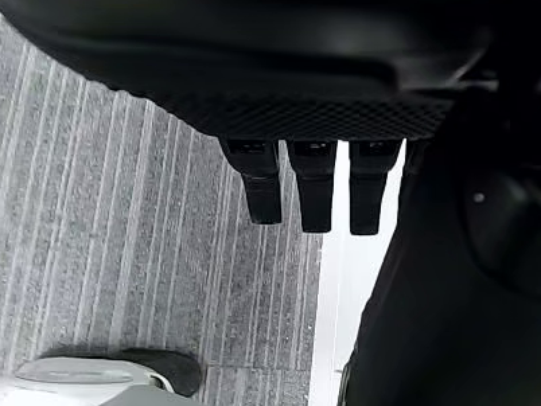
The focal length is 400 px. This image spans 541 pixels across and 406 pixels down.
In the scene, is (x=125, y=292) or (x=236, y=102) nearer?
(x=236, y=102)

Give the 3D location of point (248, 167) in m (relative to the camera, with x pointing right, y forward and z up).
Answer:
(-0.006, 0.132, 0.011)

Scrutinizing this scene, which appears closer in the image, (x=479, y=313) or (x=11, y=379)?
(x=479, y=313)

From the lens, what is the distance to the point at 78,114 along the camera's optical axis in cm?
60.2

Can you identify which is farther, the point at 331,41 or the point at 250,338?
the point at 250,338

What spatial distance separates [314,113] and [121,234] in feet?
1.757

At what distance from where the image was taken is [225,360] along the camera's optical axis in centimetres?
54.7

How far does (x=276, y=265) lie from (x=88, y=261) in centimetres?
24.3

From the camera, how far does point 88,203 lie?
0.574 metres

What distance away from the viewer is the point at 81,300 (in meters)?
0.540

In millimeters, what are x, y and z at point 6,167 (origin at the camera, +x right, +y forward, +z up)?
(-321, 568, 39)

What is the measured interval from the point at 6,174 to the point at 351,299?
1.493ft

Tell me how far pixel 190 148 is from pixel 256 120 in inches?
21.65

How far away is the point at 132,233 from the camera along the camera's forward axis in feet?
1.879

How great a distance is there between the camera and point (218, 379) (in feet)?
1.766

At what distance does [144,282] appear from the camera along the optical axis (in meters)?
0.557

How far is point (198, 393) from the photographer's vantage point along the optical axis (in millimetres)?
529

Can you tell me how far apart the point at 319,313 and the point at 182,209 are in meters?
0.247

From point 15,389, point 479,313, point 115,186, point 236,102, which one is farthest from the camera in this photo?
point 115,186

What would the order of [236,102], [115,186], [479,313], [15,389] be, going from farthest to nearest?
[115,186] → [15,389] → [236,102] → [479,313]

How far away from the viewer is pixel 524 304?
0.125ft

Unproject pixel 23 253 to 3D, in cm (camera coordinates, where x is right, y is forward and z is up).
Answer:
(-29.8, 54.4, -6.5)

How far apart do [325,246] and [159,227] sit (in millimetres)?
234
